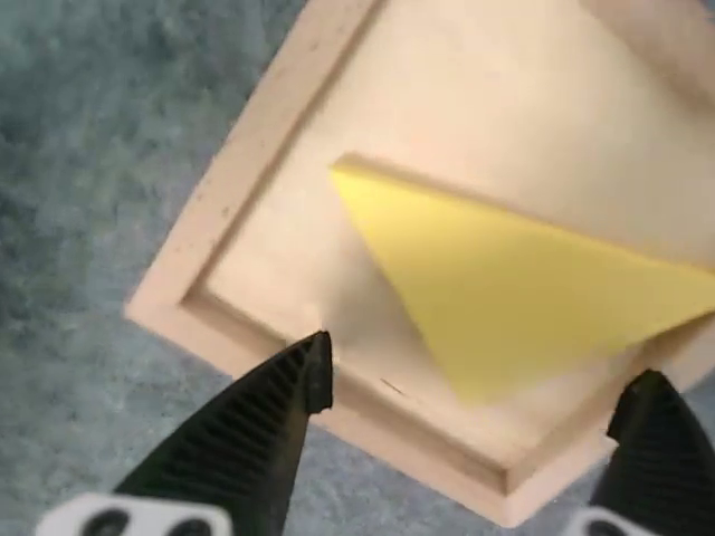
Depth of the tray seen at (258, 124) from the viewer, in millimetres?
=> 106 mm
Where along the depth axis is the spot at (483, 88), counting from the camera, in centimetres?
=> 10.7 cm
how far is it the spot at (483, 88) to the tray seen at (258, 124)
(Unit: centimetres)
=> 4.8 cm
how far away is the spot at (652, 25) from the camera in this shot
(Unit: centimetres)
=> 9.8 cm
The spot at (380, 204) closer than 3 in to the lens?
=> Nope
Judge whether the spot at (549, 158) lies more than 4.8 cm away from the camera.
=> Yep
